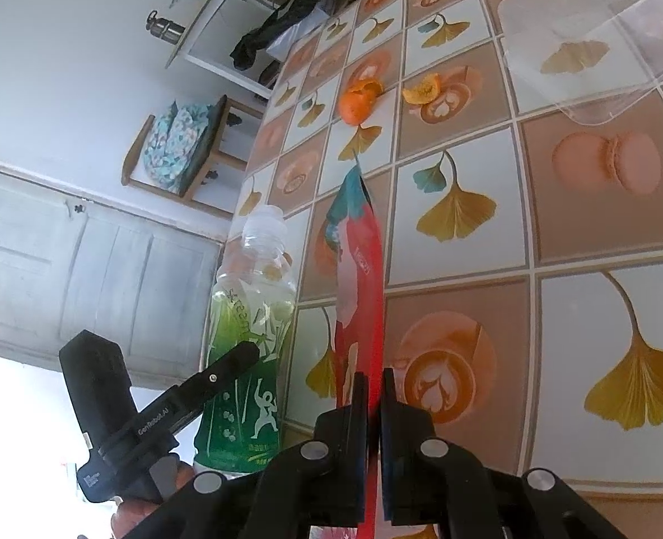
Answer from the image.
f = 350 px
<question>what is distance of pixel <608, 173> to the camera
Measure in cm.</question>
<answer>That's 12.3 cm.</answer>
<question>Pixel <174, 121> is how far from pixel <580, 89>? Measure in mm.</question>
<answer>1578 mm or so.</answer>
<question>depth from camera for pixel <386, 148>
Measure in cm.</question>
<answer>Approximately 26.2 cm.</answer>
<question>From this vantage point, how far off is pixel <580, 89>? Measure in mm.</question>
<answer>It's 142 mm away.</answer>
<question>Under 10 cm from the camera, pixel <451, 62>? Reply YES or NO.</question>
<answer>NO</answer>
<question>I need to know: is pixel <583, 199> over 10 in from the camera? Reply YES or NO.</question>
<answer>NO</answer>
